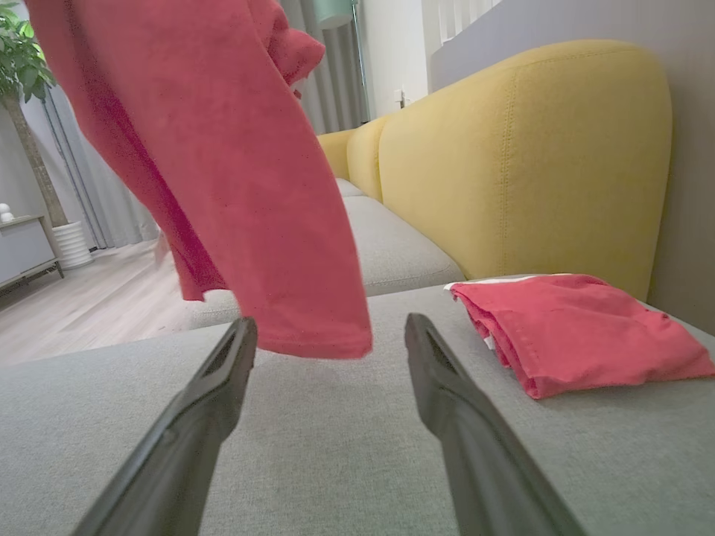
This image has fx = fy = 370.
Say the depth of the spot at pixel column 503, row 51.
[1] 1131 mm [2] 2201 mm

[1]

depth of the spot at pixel column 555, row 80
[1] 1002 mm [2] 586 mm [3] 1714 mm [4] 343 mm

[2]

distance camera the spot at pixel column 508, row 60
[1] 1096 mm [2] 1841 mm [3] 653 mm [4] 3092 mm

[3]

